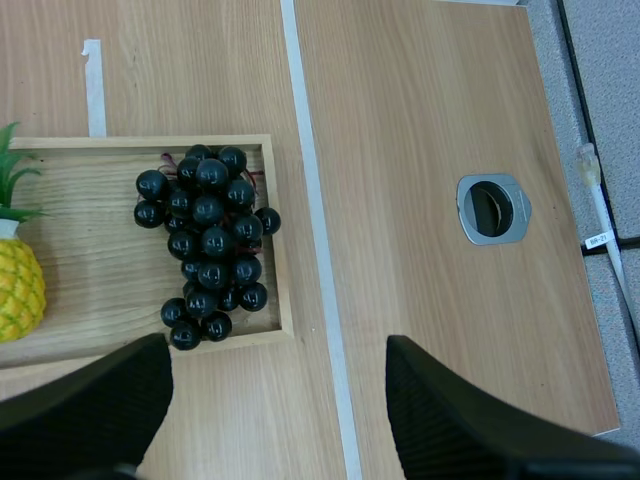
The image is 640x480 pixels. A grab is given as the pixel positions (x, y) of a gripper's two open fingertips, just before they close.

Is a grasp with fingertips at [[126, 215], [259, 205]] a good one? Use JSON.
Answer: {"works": true}

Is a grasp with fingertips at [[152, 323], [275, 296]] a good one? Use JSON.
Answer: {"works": true}

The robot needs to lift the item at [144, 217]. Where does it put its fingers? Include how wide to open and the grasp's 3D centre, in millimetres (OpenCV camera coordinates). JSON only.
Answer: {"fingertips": [[163, 280], [272, 216]], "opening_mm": 88, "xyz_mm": [-73, 2, 276]}

